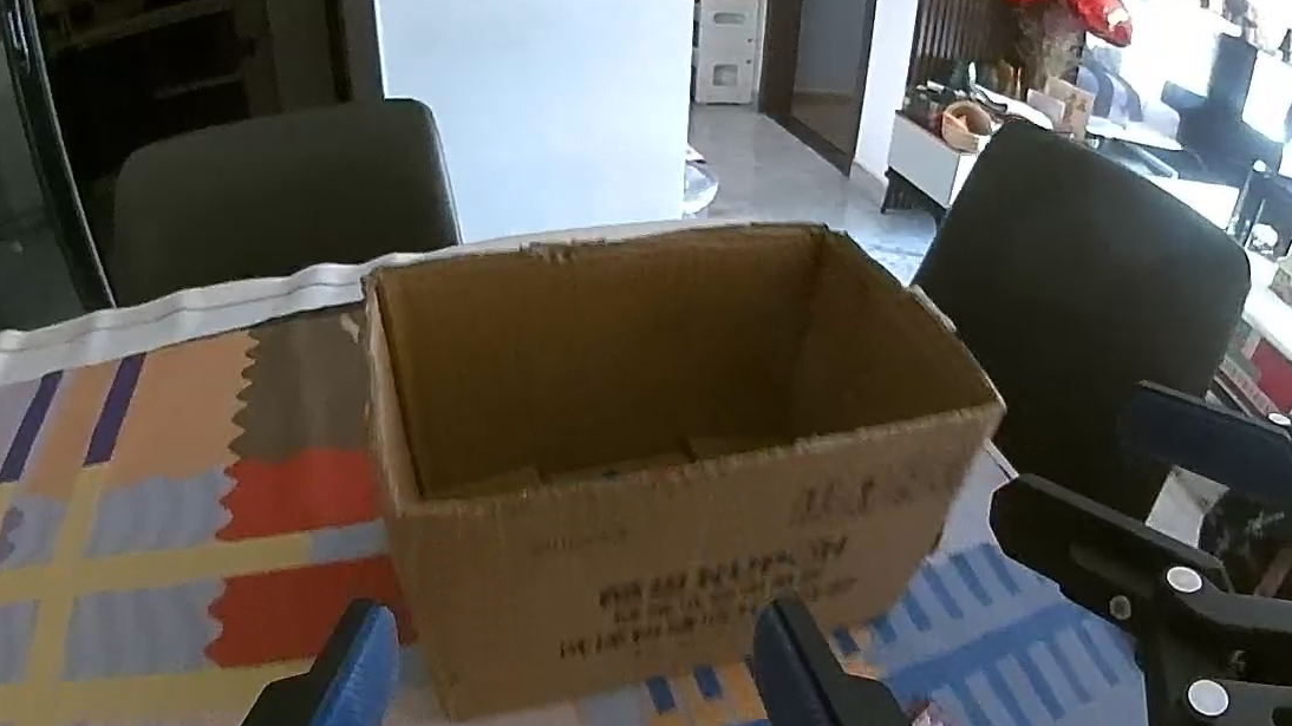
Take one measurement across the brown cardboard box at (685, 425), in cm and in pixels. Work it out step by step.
True size ~ 19.9 cm
Edge pixels: (650, 237), (730, 660)
Size in pixels = sqrt((730 - 650)**2 + (660 - 237)**2) = 430 px
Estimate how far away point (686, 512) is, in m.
0.232
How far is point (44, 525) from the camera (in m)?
0.385
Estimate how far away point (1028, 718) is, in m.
0.291
